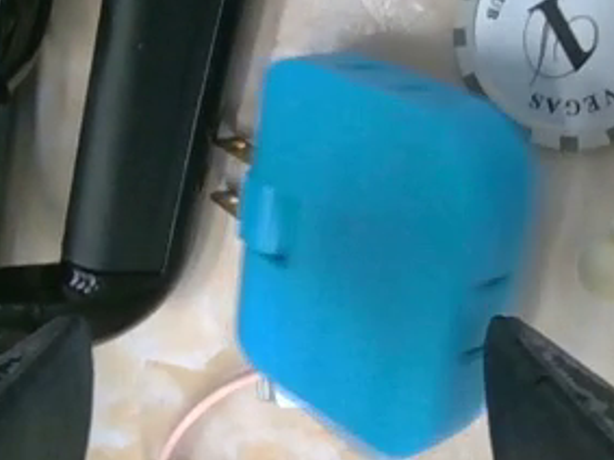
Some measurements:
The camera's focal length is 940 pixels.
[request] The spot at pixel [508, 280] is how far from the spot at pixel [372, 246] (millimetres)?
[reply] 23 mm
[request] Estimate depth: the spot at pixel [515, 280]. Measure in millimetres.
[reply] 158 mm
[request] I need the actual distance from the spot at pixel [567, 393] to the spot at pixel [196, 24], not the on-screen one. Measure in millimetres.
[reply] 102 mm
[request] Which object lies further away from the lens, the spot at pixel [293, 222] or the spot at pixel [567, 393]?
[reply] the spot at pixel [293, 222]
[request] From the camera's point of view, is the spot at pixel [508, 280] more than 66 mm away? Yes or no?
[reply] yes
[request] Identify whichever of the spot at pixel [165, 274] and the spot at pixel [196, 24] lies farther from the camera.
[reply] the spot at pixel [165, 274]
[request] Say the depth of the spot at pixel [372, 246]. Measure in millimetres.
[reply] 157 mm
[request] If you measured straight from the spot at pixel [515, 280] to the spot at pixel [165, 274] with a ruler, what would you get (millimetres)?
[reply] 82 mm
